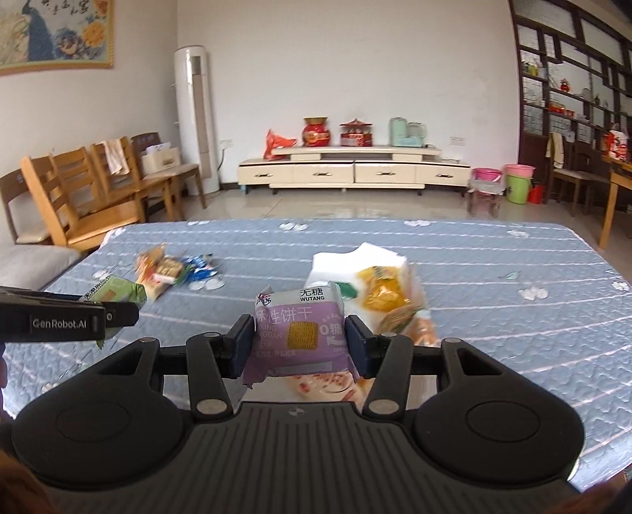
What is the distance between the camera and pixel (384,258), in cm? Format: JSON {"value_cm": 43.1}
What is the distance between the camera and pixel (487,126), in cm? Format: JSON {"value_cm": 219.3}
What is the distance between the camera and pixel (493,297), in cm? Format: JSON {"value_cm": 36.8}
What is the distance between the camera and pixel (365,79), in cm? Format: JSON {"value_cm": 230.7}
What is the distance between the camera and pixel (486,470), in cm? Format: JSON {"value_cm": 3.6}
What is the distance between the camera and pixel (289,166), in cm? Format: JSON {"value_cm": 255.7}
